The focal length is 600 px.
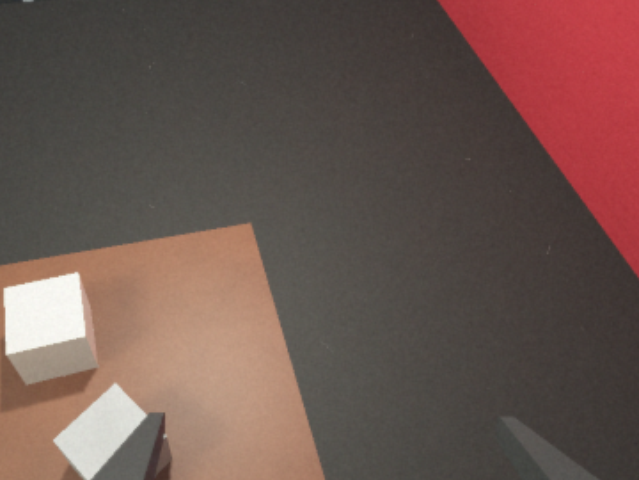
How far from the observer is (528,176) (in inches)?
27.56

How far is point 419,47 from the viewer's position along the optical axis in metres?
0.820

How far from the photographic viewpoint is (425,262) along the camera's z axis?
614 mm

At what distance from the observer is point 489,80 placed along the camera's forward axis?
2.602ft

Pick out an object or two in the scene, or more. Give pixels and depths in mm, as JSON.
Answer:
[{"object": "cube", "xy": [103, 432], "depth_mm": 423}, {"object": "block", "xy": [48, 329], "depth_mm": 456}]

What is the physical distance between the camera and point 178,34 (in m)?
0.781

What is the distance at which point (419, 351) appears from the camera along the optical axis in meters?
0.558

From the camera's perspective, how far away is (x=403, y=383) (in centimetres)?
53.8

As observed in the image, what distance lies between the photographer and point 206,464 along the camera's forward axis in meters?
0.476

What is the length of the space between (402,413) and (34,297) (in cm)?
31.9

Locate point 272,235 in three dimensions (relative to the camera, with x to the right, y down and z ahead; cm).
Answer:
(-4.9, -0.5, 60.9)

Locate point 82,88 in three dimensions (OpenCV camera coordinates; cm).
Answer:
(-29.4, -18.8, 70.0)
